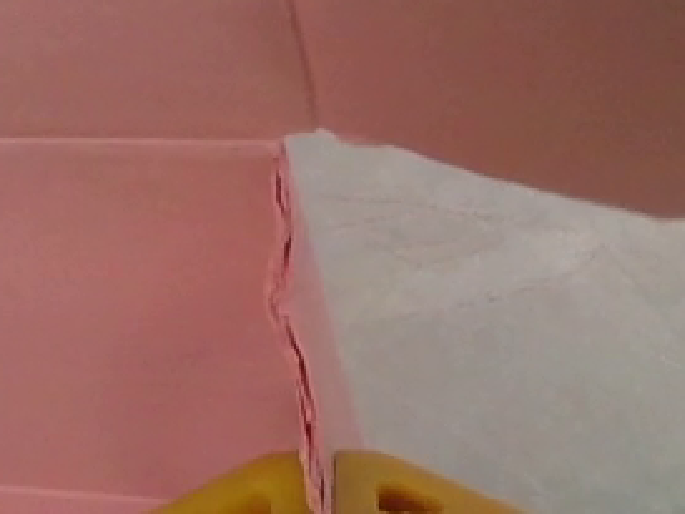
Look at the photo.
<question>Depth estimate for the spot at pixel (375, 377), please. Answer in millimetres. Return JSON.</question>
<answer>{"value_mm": 227}</answer>
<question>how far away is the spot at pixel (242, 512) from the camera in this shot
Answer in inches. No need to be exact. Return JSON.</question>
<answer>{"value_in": 3}</answer>
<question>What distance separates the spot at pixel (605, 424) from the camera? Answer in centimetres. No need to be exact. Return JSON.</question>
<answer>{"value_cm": 22}</answer>
